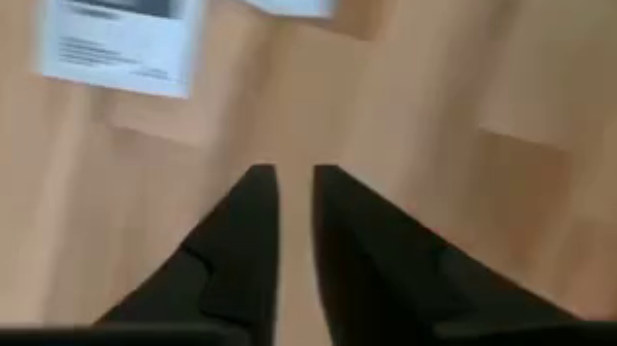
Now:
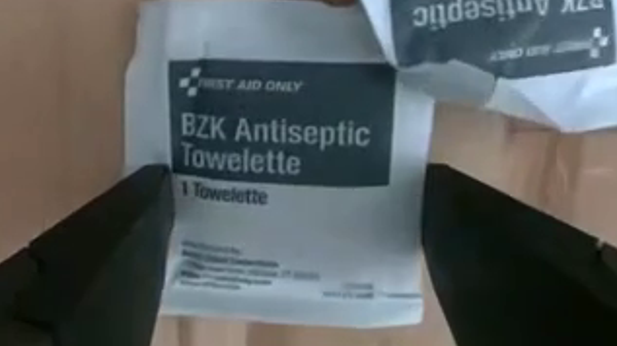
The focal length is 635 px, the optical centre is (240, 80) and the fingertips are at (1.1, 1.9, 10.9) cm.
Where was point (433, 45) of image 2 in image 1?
out of view
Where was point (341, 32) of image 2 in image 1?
out of view
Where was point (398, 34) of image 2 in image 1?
out of view
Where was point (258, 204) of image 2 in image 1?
[109, 20]
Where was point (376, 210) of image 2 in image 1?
[172, 33]
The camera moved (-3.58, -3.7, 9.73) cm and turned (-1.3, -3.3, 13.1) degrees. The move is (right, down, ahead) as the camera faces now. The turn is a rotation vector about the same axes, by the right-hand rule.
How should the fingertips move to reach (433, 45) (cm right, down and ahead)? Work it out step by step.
Match in image 1: out of view, so can't triangulate
Estimated depth ~ 9.3 cm
Right of the camera = (x - centre x) * depth / focal length = (433 - 240) * 9.3 / 635 = 2.8 cm
Down from the camera = (y - centre y) * depth / focal length = (45 - 80) * 9.3 / 635 = -0.5 cm
From the fingertips = (right, down, depth) - fingertips = (2.8, -0.5, 9.3) - (1.1, 1.9, 10.9) = (1.7, -2.4, -1.6) cm
Between the fingers? no
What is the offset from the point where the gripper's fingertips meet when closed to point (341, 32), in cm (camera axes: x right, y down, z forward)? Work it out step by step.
Match in image 1: out of view, so can't triangulate
Estimated depth ~ 9.5 cm
Right of the camera = (x - centre x) * depth / focal length = (341 - 240) * 9.5 / 635 = 1.5 cm
Down from the camera = (y - centre y) * depth / focal length = (32 - 80) * 9.5 / 635 = -0.7 cm
From the fingertips = (right, down, depth) - fingertips = (1.5, -0.7, 9.5) - (1.1, 1.9, 10.9) = (0.4, -2.6, -1.4) cm
Between the fingers? no
